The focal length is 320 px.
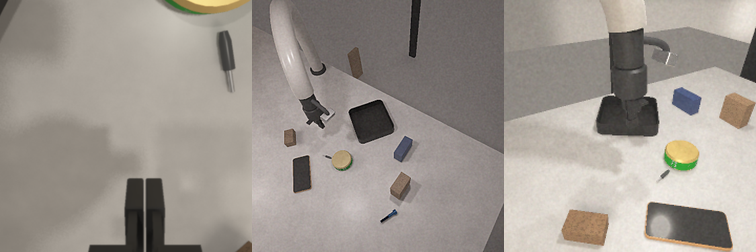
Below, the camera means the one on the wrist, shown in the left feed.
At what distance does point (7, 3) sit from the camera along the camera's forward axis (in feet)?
0.76

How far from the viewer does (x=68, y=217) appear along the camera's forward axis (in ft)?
0.94

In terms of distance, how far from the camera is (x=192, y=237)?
0.29 m

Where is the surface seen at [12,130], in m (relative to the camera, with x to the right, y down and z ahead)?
(-0.090, 0.004, 0.260)

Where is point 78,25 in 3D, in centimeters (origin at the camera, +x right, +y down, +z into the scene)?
(-3.4, -7.2, 23.6)

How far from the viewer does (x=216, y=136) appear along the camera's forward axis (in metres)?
0.26

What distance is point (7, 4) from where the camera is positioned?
231mm

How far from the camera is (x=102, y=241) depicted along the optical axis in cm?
29.3

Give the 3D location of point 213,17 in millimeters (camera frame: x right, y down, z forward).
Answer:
(63, -79, 234)

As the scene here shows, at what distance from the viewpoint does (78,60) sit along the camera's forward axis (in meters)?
0.24

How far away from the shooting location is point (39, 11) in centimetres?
23.3

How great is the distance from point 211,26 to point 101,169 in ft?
0.47

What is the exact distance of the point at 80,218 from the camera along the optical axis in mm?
286
